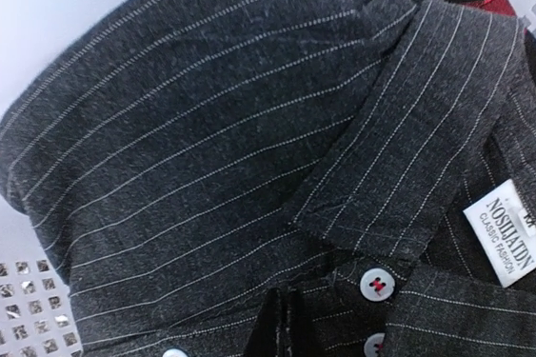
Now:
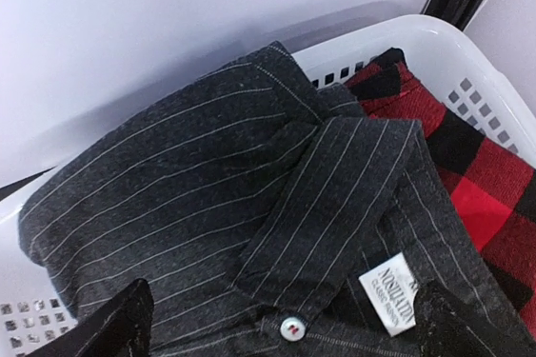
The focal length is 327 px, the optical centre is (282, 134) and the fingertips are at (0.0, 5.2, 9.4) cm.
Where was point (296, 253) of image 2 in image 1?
[382, 177]
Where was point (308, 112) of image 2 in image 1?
out of view
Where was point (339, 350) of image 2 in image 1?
[440, 311]
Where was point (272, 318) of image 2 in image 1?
[348, 270]
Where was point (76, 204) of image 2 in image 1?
[71, 107]
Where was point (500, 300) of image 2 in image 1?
out of view
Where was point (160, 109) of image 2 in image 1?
out of view
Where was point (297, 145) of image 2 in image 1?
[396, 21]
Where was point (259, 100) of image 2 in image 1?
out of view
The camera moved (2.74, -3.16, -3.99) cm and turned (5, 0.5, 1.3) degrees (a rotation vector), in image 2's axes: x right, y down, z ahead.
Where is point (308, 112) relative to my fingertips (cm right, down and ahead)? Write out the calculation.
Match in image 1: out of view, so can't triangulate
Depth by eye ≈ 14.2 cm
Right of the camera = (x − centre x) × depth / focal length = (308 − 282) × 14.2 / 327 = 1.1 cm
Down from the camera = (y − centre y) × depth / focal length = (112 − 134) × 14.2 / 327 = -1.0 cm
Offset = (right, down, depth) − fingertips = (1.1, -1.0, 14.2) − (0.0, 5.2, 9.4) = (1.1, -6.2, 4.8) cm
Between the fingers? no
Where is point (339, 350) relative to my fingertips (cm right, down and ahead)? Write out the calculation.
Match in image 1: (440, 311)
Lens distortion: too large to triangulate
Depth by eye ≈ 11.8 cm
Right of the camera ≈ 2.4 cm
Down from the camera ≈ 9.3 cm
Offset = (right, down, depth) − fingertips = (2.4, 9.3, 11.8) − (0.0, 5.2, 9.4) = (2.4, 4.1, 2.4) cm
Between the fingers? no
